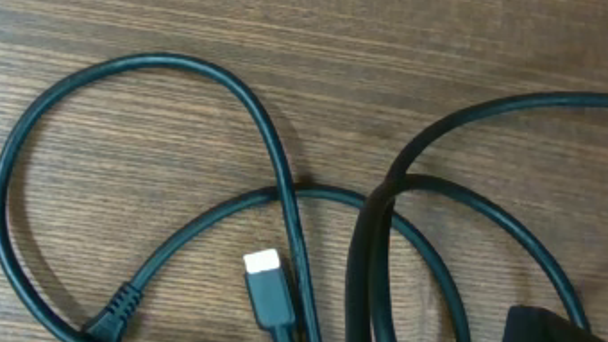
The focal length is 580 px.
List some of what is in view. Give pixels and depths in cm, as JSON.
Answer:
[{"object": "pale plug", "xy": [265, 287], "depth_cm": 20.9}]

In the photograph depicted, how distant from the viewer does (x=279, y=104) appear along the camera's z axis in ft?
0.746

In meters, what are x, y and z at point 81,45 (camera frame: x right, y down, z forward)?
(-0.087, -0.049, 0.214)

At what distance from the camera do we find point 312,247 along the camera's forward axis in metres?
0.223

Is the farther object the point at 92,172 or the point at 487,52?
the point at 487,52

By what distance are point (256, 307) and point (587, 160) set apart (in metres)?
0.148

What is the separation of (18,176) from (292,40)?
118mm

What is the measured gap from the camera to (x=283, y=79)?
0.751 ft

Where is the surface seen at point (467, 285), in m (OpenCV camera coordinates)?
(0.061, 0.043, 0.233)

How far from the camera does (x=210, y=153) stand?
8.62 inches

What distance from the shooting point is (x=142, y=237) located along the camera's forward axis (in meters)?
0.210

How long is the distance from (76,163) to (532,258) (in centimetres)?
17.9

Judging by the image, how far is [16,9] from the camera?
0.210 m

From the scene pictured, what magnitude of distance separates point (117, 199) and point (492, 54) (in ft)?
0.536

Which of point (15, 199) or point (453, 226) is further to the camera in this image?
point (453, 226)

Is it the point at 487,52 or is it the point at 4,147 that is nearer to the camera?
the point at 4,147

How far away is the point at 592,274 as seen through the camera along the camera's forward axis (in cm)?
24.4

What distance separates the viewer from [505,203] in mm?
241
